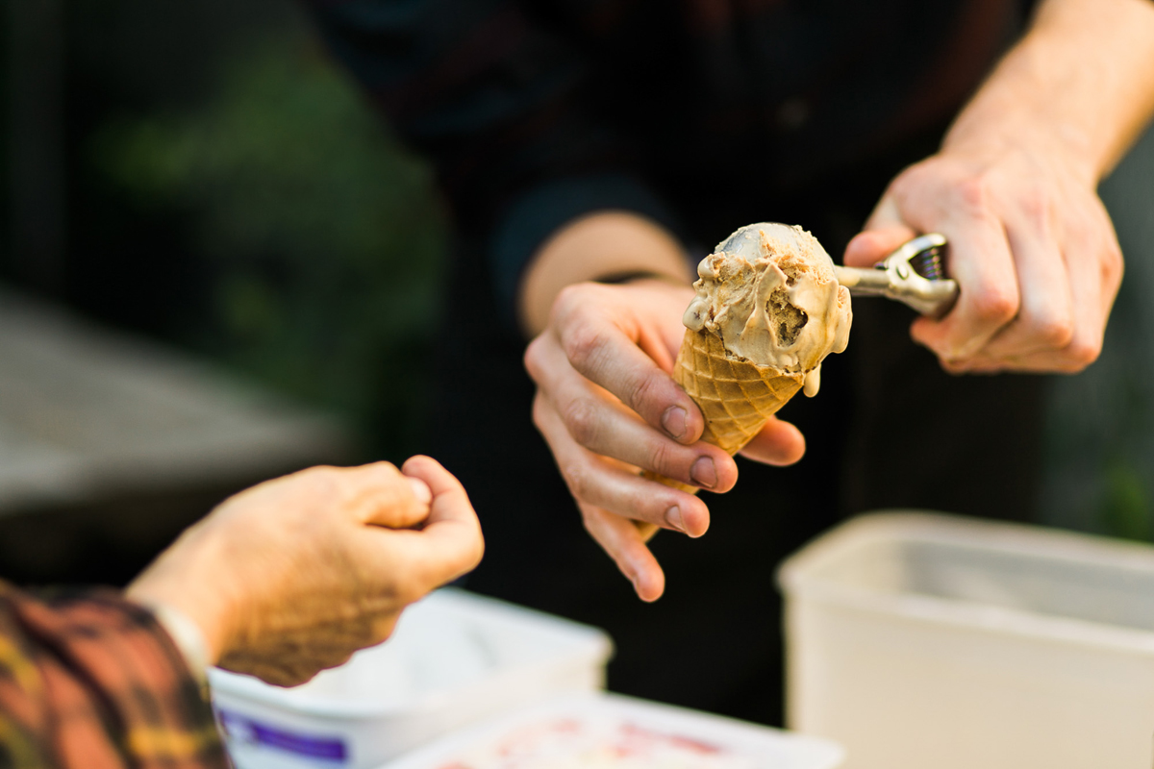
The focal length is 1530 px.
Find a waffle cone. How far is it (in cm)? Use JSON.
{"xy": [727, 393], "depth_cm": 73.5}
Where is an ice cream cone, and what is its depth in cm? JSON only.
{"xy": [761, 333], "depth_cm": 70.0}
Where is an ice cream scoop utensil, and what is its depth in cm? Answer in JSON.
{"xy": [907, 277], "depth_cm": 76.6}
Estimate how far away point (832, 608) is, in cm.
91.7
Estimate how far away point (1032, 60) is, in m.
0.905
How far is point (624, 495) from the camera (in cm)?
75.0
